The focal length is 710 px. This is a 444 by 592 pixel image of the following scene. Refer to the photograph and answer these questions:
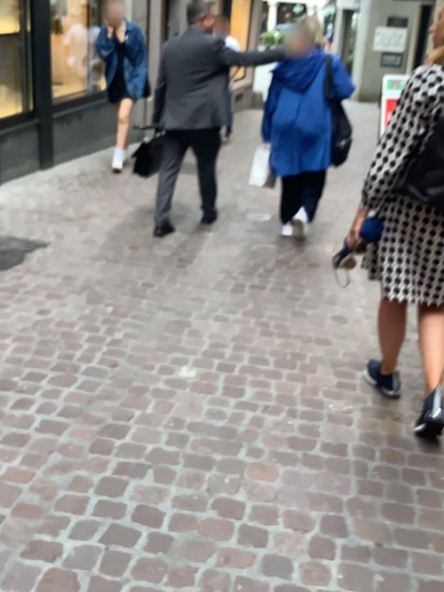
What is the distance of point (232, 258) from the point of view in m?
4.76

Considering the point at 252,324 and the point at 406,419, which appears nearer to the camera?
the point at 406,419

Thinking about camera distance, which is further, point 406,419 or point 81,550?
point 406,419

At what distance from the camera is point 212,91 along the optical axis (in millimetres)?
4867

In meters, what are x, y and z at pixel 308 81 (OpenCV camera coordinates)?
(0.59, -1.47, 4.74)

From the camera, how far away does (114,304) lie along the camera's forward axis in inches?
149

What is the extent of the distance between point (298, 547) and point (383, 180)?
1.24 metres

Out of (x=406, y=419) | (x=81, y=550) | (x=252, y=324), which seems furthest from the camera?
(x=252, y=324)

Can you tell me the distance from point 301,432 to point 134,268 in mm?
2011

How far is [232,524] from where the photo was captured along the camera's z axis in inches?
85.5

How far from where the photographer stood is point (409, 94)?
2.36 m

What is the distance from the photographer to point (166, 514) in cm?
219

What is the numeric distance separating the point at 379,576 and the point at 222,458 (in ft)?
2.26

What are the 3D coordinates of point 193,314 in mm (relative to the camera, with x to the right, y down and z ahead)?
(-154, 97, 3775)

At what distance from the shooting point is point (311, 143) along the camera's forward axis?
4858 millimetres

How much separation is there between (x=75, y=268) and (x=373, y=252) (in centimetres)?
218

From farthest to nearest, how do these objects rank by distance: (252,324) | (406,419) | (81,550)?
1. (252,324)
2. (406,419)
3. (81,550)

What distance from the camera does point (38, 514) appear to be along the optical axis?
7.05 ft

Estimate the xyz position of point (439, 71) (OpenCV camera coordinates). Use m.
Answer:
(0.74, -0.76, 2.36)

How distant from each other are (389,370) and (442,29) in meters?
1.38

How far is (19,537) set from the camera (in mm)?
2047

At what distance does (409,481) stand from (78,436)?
1.17 metres
